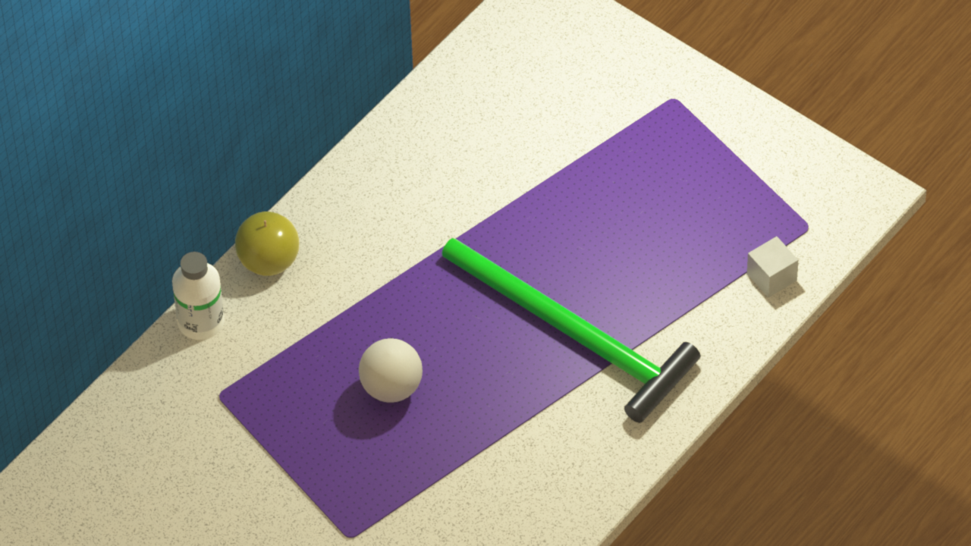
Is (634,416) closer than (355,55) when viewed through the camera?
Yes

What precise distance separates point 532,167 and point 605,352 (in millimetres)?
294

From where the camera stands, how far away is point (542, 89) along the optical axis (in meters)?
5.185

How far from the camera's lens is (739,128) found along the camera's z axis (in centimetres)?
514.6

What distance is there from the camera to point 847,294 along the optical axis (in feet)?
19.790

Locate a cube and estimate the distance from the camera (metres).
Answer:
[772, 267], 4.977 metres

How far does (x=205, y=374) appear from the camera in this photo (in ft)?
16.254

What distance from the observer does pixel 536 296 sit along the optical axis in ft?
16.322

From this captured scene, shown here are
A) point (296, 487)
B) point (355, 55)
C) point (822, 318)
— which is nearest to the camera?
point (296, 487)

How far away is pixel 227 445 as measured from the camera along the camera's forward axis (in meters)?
4.897

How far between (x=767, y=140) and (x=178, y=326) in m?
0.736

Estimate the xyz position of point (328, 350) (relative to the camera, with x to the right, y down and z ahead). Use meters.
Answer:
(-0.180, 0.089, 4.967)

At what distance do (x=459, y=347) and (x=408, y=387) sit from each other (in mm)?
109

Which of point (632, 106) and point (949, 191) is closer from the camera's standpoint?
point (632, 106)

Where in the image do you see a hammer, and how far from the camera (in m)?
(582, 331), 4.947 m

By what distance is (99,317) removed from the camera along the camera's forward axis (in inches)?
211.54

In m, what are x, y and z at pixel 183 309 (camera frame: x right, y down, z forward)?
(-0.344, 0.042, 4.940)

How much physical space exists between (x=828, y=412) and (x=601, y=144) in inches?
36.22

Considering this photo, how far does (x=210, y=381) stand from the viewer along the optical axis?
16.233ft
